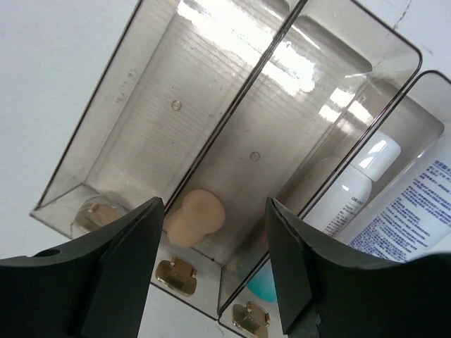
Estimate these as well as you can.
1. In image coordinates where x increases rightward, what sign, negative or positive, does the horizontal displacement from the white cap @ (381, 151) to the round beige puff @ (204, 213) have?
negative
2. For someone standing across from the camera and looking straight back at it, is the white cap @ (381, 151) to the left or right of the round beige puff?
left
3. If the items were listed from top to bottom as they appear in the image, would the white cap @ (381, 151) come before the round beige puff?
yes
